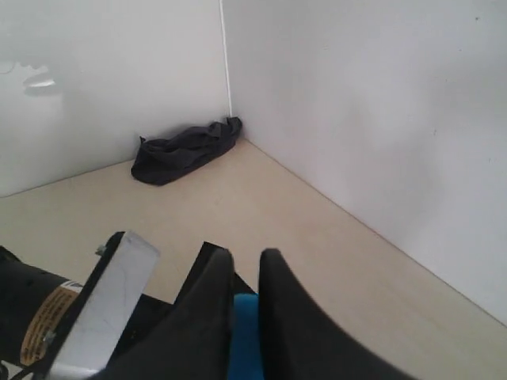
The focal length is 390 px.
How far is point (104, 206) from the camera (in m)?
0.68
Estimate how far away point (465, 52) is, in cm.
34.9
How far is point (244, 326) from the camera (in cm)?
10.1
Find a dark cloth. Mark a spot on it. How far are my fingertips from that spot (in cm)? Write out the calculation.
Where the fingertips would meet: at (250, 277), depth ~ 12.0 cm
Dark cloth: at (186, 150), depth ~ 76.6 cm
Forward = object depth - fingertip depth = 76.6 - 12.0 = 64.6 cm
Right of the fingertips ~ -12.9 cm
Down from the fingertips ~ -7.9 cm
Straight-line distance = sqrt(forward**2 + right**2 + down**2) = sqrt(64.6**2 + (-12.9)**2 + (-7.9)**2) = 66.3 cm
